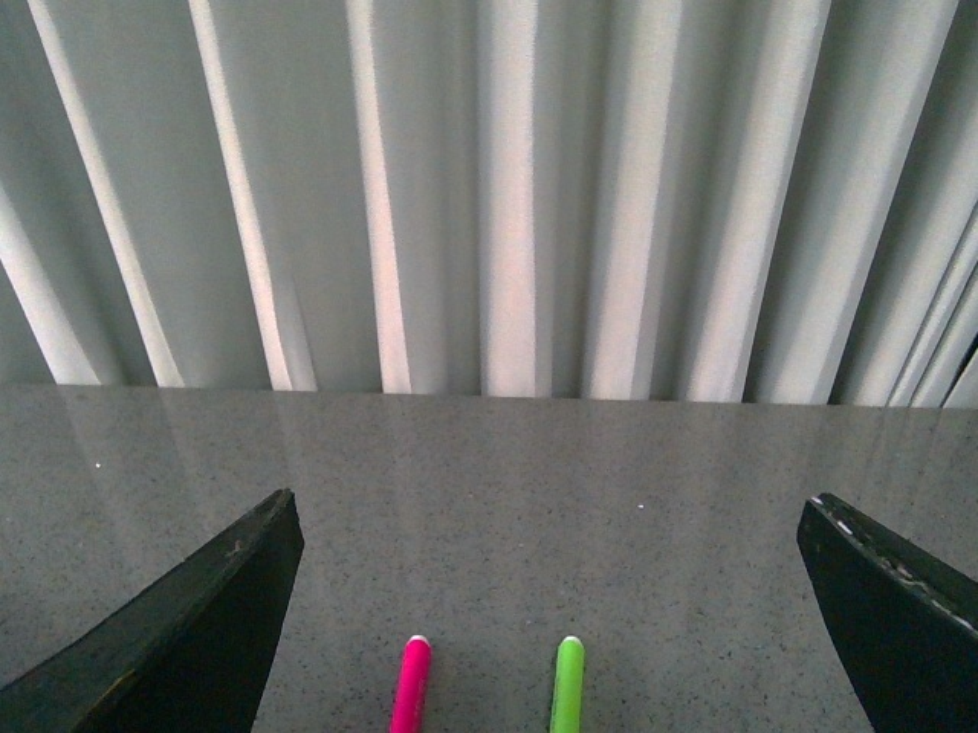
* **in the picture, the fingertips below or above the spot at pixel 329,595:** above
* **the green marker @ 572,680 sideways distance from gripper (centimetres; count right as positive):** 4
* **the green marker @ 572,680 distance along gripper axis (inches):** 6
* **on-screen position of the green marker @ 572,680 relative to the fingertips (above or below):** below
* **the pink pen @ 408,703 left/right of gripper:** left
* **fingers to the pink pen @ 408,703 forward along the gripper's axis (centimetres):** 13
